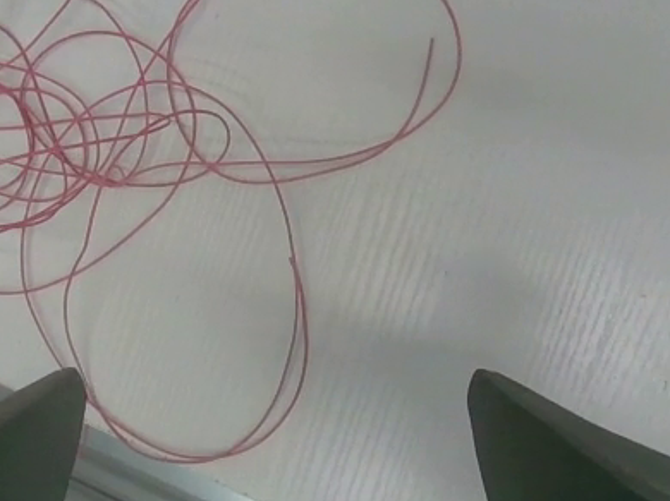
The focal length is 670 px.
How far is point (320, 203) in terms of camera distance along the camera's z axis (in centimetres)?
28.3

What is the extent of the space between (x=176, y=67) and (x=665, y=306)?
0.726 ft

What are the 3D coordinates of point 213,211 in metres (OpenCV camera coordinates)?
(-0.053, -0.017, 0.291)

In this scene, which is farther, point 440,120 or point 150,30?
point 150,30

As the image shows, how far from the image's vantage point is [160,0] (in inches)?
11.80

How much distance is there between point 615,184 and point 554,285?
0.044m

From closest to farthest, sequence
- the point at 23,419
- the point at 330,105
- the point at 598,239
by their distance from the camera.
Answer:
the point at 23,419 < the point at 598,239 < the point at 330,105

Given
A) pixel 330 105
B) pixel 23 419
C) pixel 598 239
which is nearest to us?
pixel 23 419

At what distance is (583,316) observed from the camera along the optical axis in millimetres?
263

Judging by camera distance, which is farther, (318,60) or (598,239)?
(318,60)

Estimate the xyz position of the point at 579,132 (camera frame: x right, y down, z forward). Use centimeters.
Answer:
(9.2, -4.4, 26.6)

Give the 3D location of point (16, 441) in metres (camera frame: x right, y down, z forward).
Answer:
(-0.054, 0.032, 0.106)

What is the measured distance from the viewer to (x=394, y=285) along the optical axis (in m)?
0.276

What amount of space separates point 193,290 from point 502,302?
5.12 inches

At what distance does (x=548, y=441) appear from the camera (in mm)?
106

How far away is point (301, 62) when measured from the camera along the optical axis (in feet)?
0.941

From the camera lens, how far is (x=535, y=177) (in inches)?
10.56

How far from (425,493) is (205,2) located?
0.228 metres

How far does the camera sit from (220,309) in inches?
11.38

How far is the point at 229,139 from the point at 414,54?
0.275 ft

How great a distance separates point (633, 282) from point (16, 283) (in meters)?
0.268

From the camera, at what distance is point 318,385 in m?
0.280

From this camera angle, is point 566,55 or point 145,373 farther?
point 145,373
